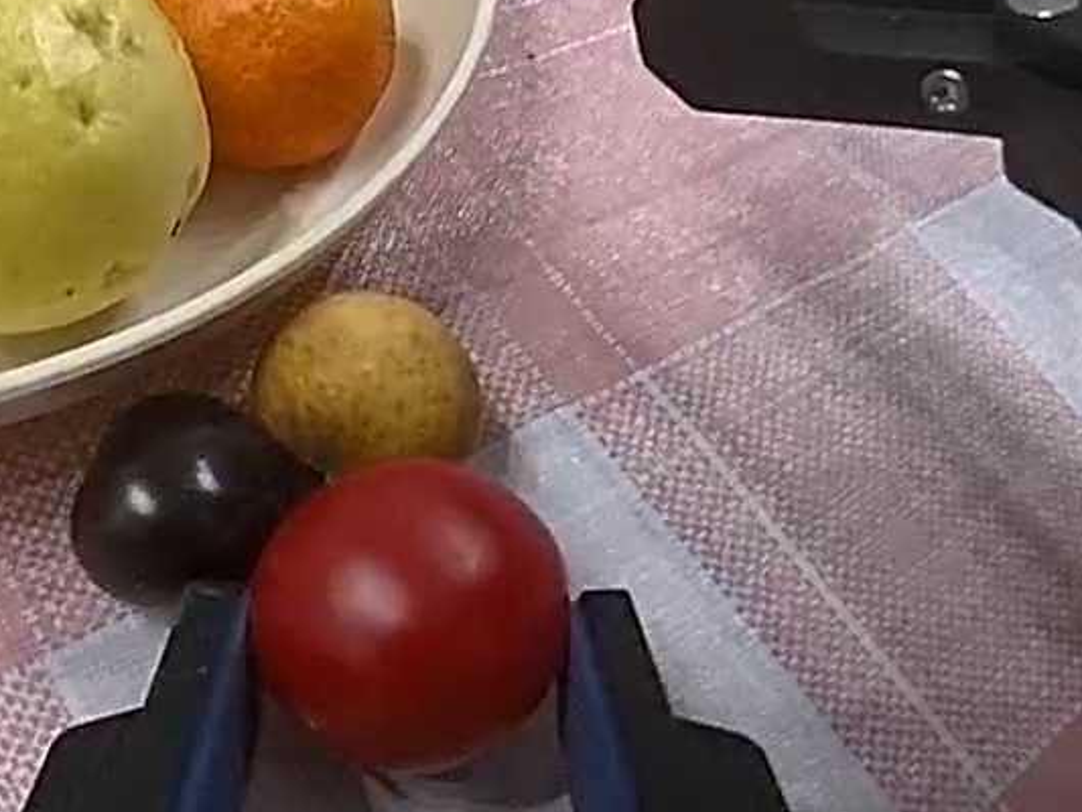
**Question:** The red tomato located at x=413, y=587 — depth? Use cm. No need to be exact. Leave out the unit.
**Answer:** 11

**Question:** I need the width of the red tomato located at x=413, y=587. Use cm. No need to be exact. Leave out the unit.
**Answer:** 3

